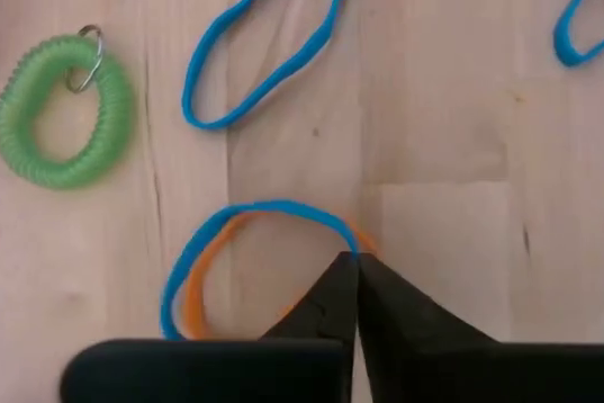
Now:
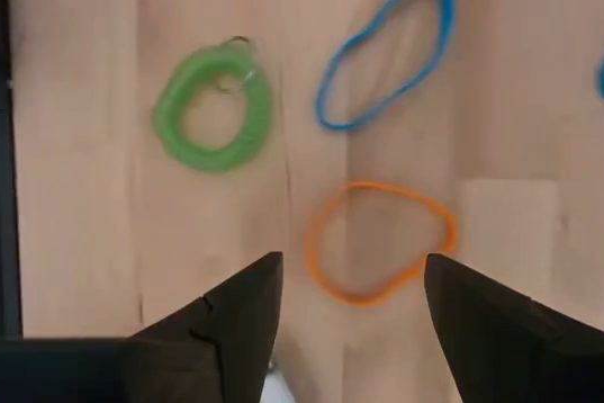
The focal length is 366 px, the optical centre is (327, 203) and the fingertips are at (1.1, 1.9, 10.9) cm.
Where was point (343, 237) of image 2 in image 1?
[228, 268]
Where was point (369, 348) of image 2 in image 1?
out of view
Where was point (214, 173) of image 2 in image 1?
[70, 191]
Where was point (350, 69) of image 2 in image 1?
[228, 53]
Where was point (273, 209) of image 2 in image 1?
[142, 234]
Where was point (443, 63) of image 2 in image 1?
[343, 32]
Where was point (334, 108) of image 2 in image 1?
[209, 104]
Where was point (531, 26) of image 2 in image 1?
out of view
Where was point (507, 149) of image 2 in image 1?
[435, 139]
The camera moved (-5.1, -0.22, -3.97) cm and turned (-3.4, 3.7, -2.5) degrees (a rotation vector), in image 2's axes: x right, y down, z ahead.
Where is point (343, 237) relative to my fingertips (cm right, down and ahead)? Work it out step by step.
Match in image 1: (228, 268)
Lens distortion: small
With the camera's turn undone = (228, 268) rotated by (3.4, -3.7, 2.5) degrees = (201, 242)
Shift in x = 201 - 343 = -142 px
Pixels from centre = 201 - 327 = -126 px
Depth = (focal length * move right - pixels from centre * move ahead) / shift = (366 * (-5.1) - (-126) * (-3.97)) / (-142) = (-1866.6 - 500.22) / (-142) = -2366.82 / (-142) = 16.7 cm
Right of the camera = (x - centre x) * depth / focal length = (343 - 327) * 16.7 / 366 = 0.7 cm
Down from the camera = (y - centre y) * depth / focal length = (237 - 203) * 16.7 / 366 = 1.6 cm
From the fingertips = (right, down, depth) - fingertips = (0.7, 1.6, 16.7) - (1.1, 1.9, 10.9) = (-0.4, -0.3, 5.8) cm
Is that point where the fingertips would close? no
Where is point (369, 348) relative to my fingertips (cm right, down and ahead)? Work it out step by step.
Match in image 1: out of view, so can't triangulate
Estimated depth ≈ 16.9 cm
Right of the camera = (x - centre x) * depth / focal length = (369 - 327) * 16.9 / 366 = 1.9 cm
Down from the camera = (y - centre y) * depth / focal length = (348 - 203) * 16.9 / 366 = 6.7 cm
From the fingertips = (right, down, depth) - fingertips = (1.9, 6.7, 16.9) - (1.1, 1.9, 10.9) = (0.8, 4.8, 6.0) cm
Is that point where the fingertips would close? no
